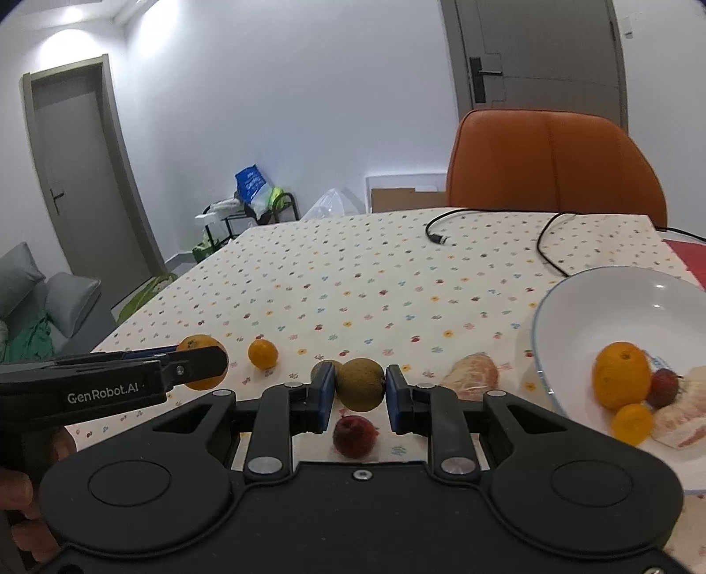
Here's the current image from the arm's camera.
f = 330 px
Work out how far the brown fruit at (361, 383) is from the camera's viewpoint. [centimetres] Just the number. 12.0
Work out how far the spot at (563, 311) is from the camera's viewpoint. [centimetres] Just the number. 19.8
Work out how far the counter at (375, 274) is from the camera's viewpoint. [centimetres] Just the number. 34.0
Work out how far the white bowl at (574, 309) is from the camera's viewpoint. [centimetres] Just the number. 20.2
